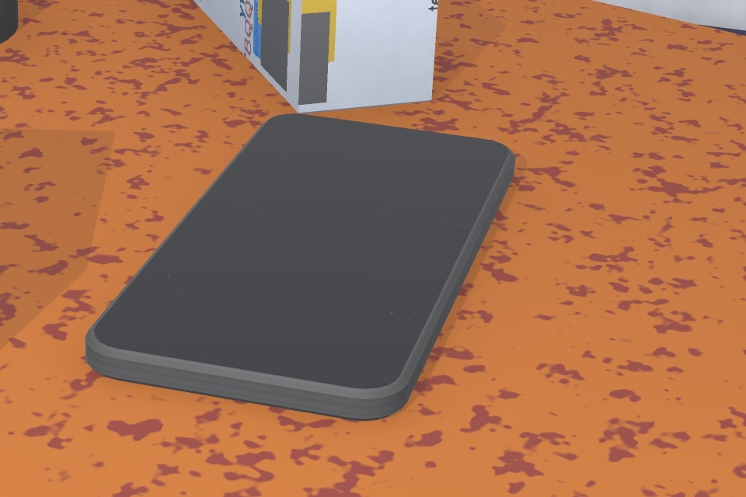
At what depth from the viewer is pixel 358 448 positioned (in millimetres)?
404

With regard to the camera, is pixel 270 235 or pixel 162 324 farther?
pixel 270 235

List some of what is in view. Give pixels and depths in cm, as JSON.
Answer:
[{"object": "phone", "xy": [310, 269], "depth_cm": 46.3}]

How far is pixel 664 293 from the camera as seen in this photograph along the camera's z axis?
0.479 metres

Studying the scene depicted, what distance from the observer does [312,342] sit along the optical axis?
1.406 ft

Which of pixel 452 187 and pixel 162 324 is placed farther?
pixel 452 187

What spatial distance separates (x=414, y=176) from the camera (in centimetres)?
51.8

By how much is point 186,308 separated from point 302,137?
112 mm

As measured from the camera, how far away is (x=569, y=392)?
430 millimetres

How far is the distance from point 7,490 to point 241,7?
10.71 inches

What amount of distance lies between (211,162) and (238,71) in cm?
7.7

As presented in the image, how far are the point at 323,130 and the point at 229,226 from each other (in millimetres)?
73

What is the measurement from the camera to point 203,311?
0.440 m

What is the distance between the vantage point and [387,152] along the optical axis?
533 millimetres

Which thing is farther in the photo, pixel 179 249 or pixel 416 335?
pixel 179 249

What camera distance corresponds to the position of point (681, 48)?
2.144 feet

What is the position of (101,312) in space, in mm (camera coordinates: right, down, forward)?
(-66, 16, 455)

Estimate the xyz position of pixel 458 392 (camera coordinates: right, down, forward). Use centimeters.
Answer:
(1.9, 3.3, 42.8)
